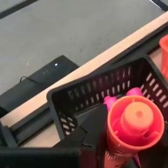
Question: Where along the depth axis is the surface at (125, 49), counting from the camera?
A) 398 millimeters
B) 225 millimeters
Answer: B)

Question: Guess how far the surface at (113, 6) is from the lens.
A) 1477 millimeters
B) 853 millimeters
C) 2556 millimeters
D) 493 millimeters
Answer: A)

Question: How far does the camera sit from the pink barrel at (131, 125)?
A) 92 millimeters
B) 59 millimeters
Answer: B)

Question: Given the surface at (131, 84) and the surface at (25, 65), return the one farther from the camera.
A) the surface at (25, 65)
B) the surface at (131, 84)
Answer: A)

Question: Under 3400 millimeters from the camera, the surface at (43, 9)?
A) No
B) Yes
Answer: B)

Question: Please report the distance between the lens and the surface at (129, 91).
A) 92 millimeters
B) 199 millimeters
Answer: B)

